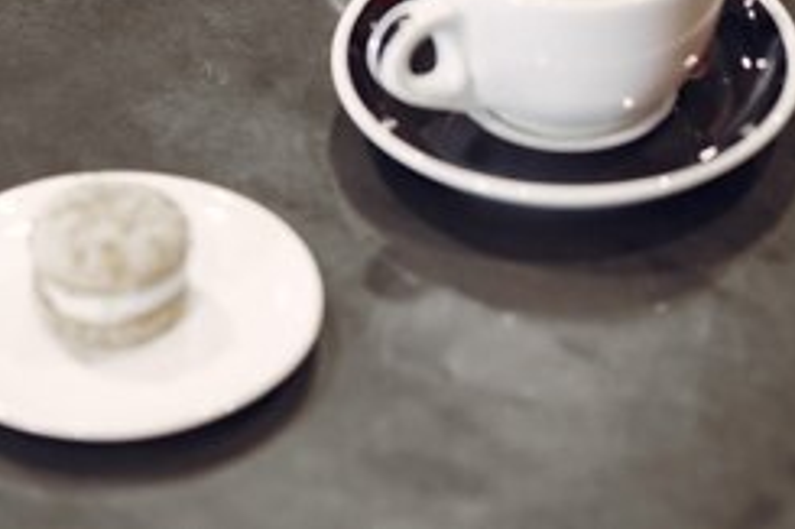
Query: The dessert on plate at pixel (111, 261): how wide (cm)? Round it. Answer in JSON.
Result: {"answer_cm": 5}
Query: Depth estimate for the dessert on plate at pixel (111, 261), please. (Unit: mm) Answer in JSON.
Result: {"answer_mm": 1297}
